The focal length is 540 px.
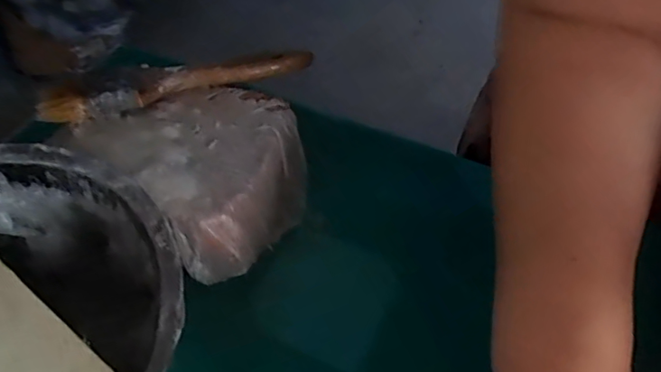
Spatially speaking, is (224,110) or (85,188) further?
(224,110)

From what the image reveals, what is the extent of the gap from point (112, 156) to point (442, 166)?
228mm

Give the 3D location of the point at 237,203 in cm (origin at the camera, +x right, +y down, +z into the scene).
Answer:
(-5.2, 1.0, 30.6)

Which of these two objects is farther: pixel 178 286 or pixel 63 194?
pixel 63 194

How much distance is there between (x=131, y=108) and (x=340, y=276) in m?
0.17

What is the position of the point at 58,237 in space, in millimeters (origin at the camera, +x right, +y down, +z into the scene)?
(-167, 32, 332)

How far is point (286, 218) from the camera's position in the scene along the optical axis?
357mm

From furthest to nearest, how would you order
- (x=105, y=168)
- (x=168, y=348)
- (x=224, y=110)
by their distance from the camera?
(x=224, y=110)
(x=105, y=168)
(x=168, y=348)

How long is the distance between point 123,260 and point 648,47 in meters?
0.29

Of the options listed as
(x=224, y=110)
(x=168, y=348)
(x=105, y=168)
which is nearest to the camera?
(x=168, y=348)

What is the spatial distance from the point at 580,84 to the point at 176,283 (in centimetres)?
20.8

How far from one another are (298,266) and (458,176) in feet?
0.45

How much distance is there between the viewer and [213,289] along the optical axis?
32.8cm

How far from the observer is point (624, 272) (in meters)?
0.22

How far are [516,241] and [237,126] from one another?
185 millimetres

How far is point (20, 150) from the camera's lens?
12.20 inches

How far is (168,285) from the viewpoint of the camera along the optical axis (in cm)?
25.4

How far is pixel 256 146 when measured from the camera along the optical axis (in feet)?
1.09

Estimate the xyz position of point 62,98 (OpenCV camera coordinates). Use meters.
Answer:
(-0.167, -0.054, 0.339)

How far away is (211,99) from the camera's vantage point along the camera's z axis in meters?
0.37

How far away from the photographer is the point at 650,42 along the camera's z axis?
0.25 m

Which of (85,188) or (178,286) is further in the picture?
(85,188)

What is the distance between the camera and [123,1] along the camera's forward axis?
1.59 metres
